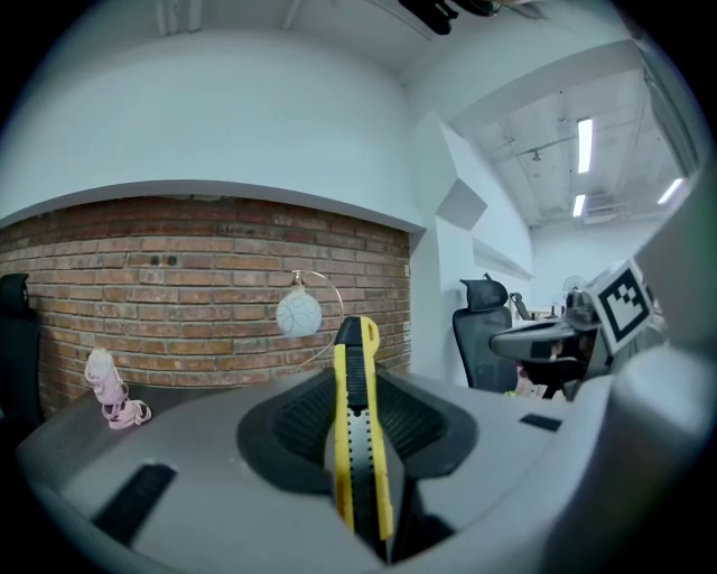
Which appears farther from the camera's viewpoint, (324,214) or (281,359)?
(324,214)

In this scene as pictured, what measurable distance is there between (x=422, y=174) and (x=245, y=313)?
1.06 metres

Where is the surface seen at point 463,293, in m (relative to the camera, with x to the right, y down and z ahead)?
(0.597, 0.038, 0.844)

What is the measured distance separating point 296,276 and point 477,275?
165.8 centimetres

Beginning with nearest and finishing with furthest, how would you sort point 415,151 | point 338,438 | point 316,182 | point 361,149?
point 338,438, point 316,182, point 361,149, point 415,151

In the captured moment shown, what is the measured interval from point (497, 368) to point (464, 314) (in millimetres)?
362

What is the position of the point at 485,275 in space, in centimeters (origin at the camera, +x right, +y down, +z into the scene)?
(133.0, -11.4, 147.7)

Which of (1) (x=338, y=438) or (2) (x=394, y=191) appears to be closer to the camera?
(1) (x=338, y=438)

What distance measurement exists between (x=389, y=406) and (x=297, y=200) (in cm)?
63.1

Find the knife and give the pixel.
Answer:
[359, 432]

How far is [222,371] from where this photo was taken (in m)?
0.46

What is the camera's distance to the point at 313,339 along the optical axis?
25.10 inches

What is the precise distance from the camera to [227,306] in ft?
1.62

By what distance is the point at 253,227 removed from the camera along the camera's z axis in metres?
0.55

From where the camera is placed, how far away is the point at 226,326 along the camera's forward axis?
1.597ft

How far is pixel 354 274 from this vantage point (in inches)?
29.39

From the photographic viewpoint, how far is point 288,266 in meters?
0.61

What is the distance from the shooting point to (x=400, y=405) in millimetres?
77
